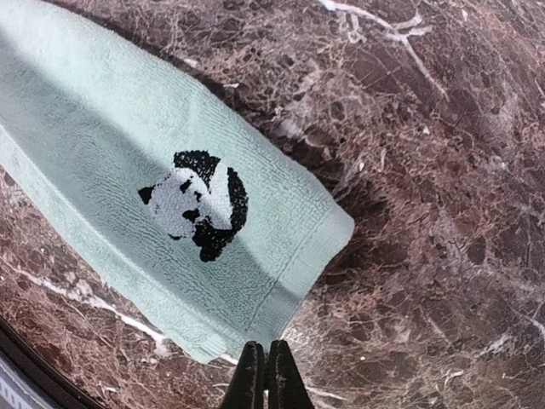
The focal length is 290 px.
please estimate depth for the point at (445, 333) I'd say 14.6 cm.
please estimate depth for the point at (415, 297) I'd say 14.7 cm.
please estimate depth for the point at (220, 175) I'd say 14.6 cm.
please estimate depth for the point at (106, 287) I'd say 16.2 cm.
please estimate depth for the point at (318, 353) I'd say 15.4 cm.
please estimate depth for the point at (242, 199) I'd say 14.5 cm.
